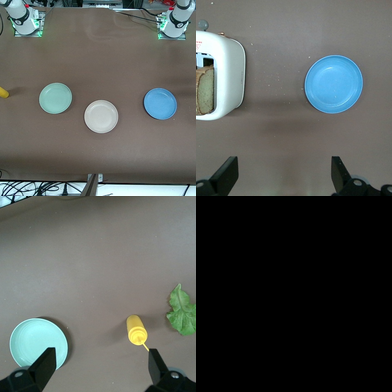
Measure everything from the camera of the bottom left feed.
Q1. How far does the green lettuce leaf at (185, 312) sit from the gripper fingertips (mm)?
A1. Something like 425 mm.

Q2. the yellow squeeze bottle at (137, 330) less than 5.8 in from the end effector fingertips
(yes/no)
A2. no

